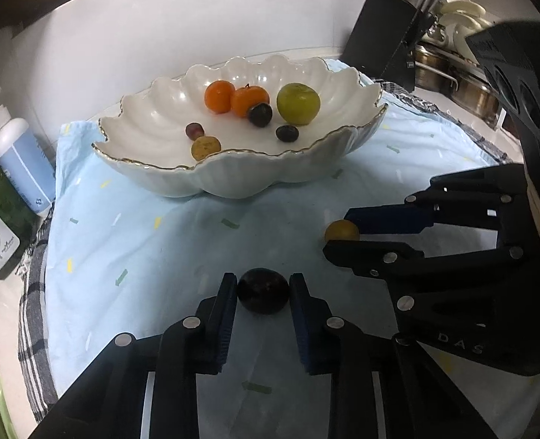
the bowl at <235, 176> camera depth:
120 mm
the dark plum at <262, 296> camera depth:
111 mm
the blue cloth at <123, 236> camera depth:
161 mm
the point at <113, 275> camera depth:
137 mm
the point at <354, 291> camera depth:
130 mm
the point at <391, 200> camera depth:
175 mm
